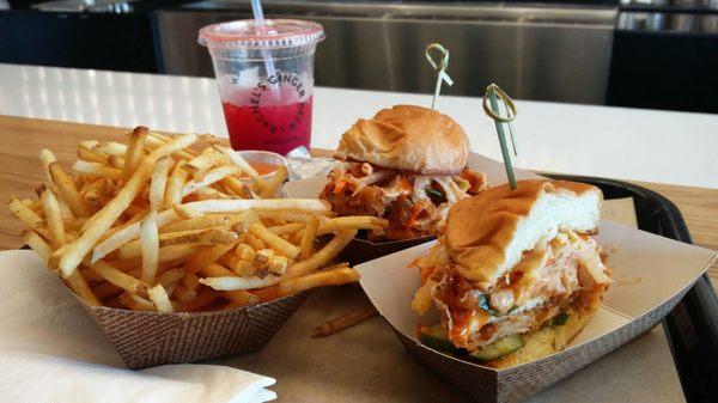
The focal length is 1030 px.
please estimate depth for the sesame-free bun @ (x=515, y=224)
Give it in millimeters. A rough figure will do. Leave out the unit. 494
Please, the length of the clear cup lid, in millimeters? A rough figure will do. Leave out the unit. 96
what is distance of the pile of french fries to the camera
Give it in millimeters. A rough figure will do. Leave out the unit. 539
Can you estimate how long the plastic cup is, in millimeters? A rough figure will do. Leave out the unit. 105
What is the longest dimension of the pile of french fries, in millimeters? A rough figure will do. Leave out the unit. 202
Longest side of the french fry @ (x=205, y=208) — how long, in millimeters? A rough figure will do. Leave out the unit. 128
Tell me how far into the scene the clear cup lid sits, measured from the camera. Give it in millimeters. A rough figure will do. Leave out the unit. 790
